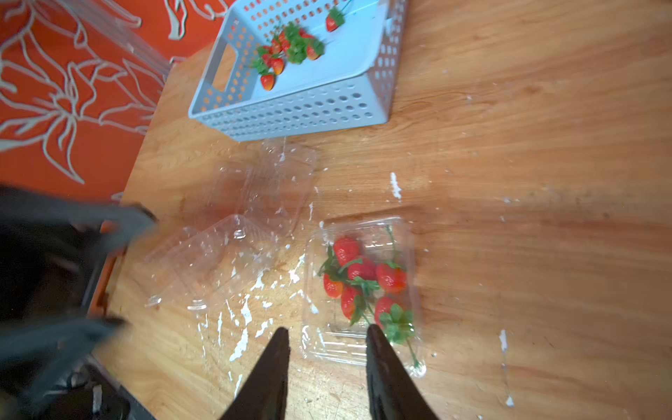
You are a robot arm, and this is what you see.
Q1. How far away is the light blue perforated basket seen at x=291, y=119 from the hand's fingertips?
A1. 24.9 cm

